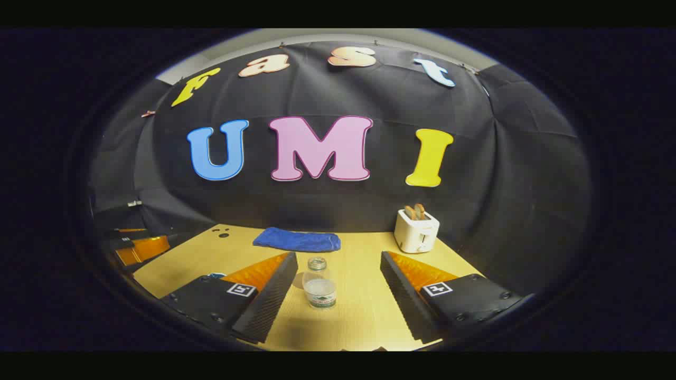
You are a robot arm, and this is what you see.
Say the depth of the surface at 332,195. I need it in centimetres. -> 69.7
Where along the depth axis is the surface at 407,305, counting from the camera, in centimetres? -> 7.8
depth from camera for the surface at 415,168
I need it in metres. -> 0.642
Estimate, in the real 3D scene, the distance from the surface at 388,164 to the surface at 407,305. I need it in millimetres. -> 639
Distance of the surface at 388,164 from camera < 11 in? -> no
